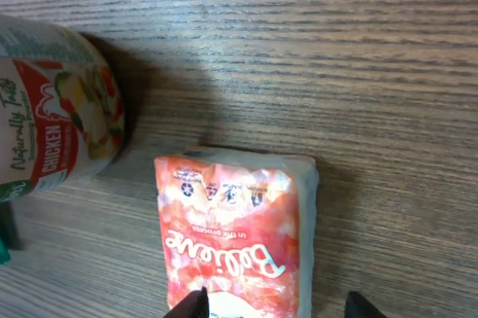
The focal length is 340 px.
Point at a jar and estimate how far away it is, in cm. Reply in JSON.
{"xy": [37, 104], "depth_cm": 10.8}
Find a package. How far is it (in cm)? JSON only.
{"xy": [236, 196], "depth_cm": 10.5}
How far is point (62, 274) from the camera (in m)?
0.197
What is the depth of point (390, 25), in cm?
10.1
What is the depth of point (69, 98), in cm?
11.8
